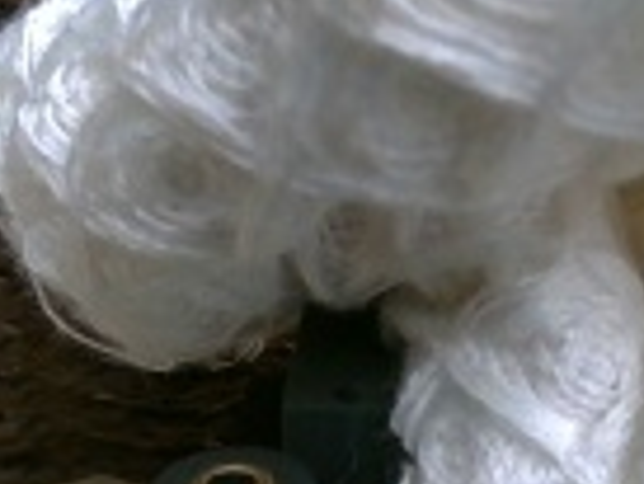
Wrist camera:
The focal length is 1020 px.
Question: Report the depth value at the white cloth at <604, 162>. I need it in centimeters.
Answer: about 6.4 centimetres

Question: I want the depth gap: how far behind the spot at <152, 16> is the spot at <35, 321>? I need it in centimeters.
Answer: about 7.4 centimetres

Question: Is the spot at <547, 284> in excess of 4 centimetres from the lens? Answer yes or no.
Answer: yes

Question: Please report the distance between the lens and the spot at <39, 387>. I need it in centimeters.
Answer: about 15.1 centimetres

